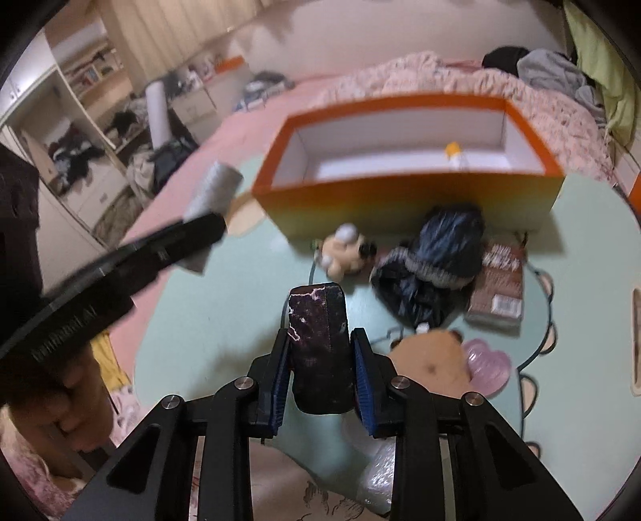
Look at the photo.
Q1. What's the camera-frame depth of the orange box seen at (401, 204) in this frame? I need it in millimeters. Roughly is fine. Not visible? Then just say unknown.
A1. 161 millimetres

